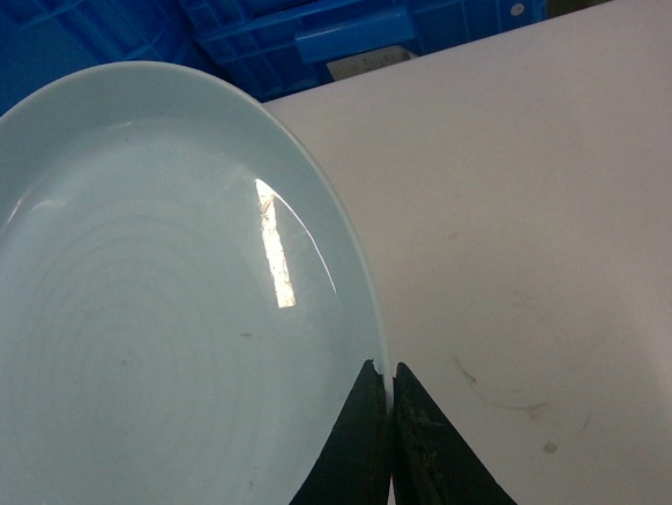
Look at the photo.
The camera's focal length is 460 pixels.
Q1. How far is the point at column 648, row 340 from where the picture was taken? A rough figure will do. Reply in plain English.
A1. The camera sees the point at column 648, row 340 at a depth of 9 inches.

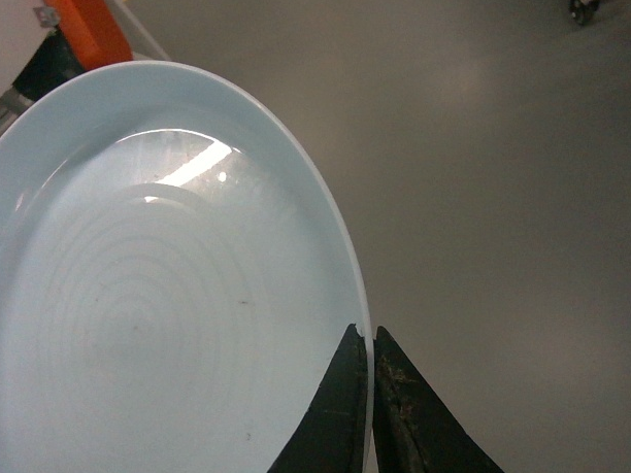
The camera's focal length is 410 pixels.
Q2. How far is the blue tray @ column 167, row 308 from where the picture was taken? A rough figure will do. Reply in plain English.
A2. The camera sees the blue tray @ column 167, row 308 at a depth of 5 inches.

